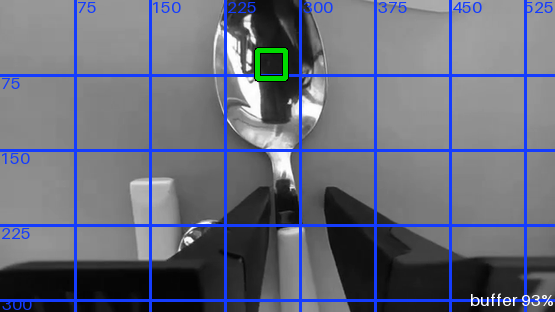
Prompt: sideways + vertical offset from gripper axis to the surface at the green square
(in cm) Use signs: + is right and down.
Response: -1.3, -5.1

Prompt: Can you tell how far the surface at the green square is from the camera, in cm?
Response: 9.3

